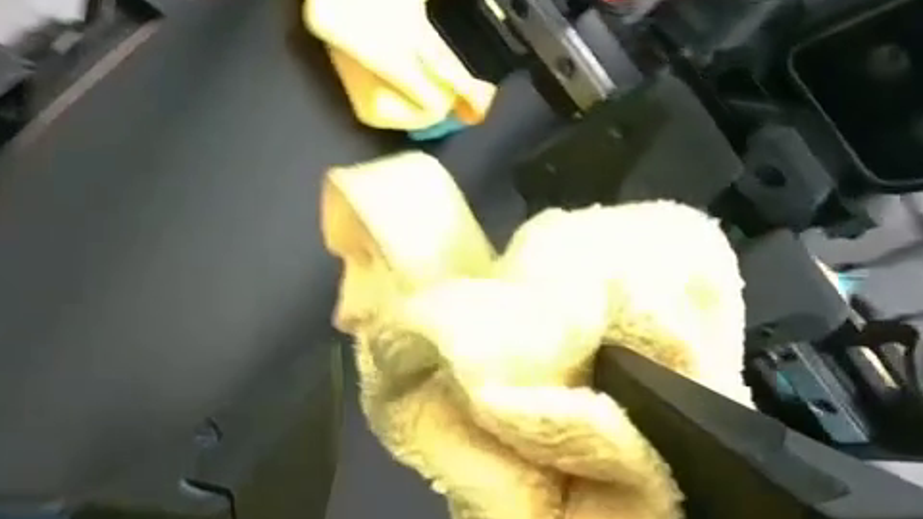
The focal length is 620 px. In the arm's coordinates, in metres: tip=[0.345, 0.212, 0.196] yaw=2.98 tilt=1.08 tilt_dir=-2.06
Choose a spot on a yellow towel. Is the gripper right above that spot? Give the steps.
Yellow towel: at (477, 325)
Going straight down, the gripper lands at: (470, 365)
Offset right in the image ≈ -0.010 m
Offset up in the image ≈ -0.003 m
Image right, in the arm's axes = (cos(yaw), sin(yaw)) = (cos(2.98), sin(2.98)) = (-0.987, 0.161)
Image up, in the arm's axes = (-sin(yaw), cos(yaw)) = (-0.161, -0.987)
Move = offset right · image right + offset up · image up = -0.010 · (-0.987, 0.161) + (-0.003) · (-0.161, -0.987) = (0.010, 0.001) m
New position = tip + move = (0.345, 0.212) + (0.010, 0.001) = (0.355, 0.213) m
Distance to move = √(0.010² + 0.001²) = 0.010 m
Lined up (within 0.02 m)? 0.010 < 0.02, so yes
